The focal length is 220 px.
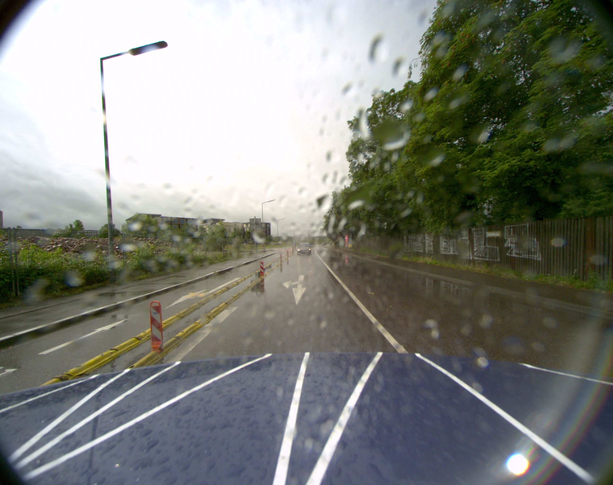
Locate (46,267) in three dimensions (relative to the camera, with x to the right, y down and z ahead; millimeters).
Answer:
(-8819, 746, 7278)

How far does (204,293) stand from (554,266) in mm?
11913

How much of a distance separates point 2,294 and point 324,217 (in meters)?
41.9

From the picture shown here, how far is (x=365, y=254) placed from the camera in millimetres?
25149

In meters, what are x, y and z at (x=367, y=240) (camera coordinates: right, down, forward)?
(7.94, -0.65, 28.60)

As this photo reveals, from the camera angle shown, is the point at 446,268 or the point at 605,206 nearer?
the point at 446,268

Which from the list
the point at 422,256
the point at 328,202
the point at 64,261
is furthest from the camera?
the point at 328,202

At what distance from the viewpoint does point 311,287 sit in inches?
316

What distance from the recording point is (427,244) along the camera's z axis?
14.1 meters

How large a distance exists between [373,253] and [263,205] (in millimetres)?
21245

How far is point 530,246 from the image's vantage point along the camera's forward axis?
7.82 meters

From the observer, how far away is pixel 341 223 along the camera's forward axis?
37.8 m

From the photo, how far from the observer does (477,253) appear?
9975 millimetres

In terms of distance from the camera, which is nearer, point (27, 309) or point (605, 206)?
point (27, 309)

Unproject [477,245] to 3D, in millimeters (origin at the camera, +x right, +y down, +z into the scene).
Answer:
(7854, 48, 9963)

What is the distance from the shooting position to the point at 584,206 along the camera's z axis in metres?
27.0

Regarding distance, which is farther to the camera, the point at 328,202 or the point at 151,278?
the point at 328,202

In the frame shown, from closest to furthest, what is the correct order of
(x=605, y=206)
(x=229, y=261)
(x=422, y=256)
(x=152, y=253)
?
1. (x=152, y=253)
2. (x=422, y=256)
3. (x=229, y=261)
4. (x=605, y=206)

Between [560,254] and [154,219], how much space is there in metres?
62.5

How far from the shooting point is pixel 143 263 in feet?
34.1

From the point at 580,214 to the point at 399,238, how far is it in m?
27.9

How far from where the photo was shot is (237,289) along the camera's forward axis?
8.01 meters

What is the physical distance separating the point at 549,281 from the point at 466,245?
3766 mm
